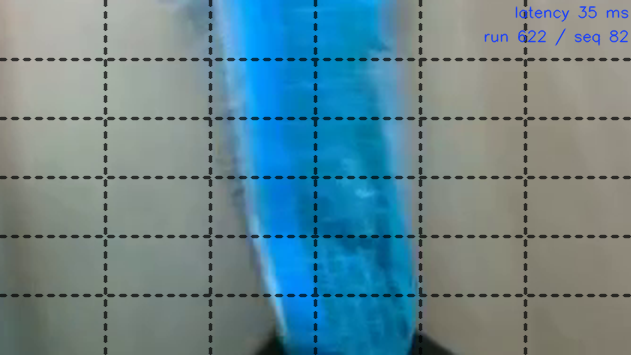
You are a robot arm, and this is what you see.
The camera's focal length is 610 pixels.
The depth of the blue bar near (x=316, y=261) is 0.08 m.
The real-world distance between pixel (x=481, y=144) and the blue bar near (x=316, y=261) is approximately 0.04 m.
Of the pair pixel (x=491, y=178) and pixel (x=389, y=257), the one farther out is pixel (x=491, y=178).
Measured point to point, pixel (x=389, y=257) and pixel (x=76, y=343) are 0.06 m apart.
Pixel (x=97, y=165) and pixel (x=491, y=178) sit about 0.07 m from each other.
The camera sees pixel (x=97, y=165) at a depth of 0.10 m.
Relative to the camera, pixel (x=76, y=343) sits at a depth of 0.10 m.
